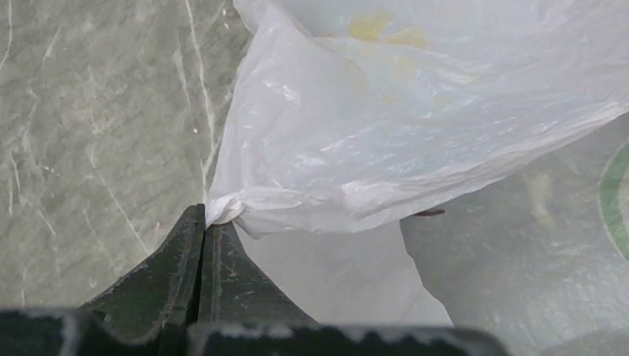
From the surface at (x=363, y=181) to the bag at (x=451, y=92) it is 1.8 inches.
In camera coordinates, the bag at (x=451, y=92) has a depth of 6.8 inches.
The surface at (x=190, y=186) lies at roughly 12.5 inches from the camera.
